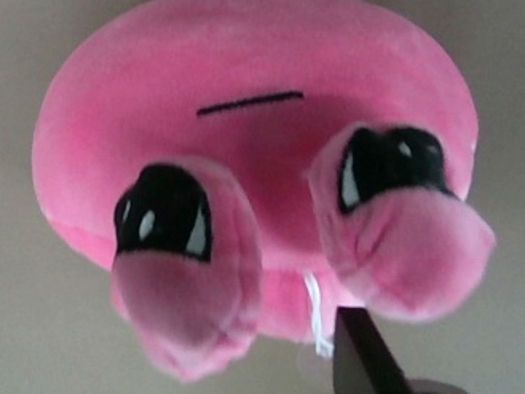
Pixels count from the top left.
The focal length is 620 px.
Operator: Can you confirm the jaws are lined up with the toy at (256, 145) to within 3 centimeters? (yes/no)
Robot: No.
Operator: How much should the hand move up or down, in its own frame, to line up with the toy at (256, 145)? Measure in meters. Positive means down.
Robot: -0.048
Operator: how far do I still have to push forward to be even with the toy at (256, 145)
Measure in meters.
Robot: 0.033
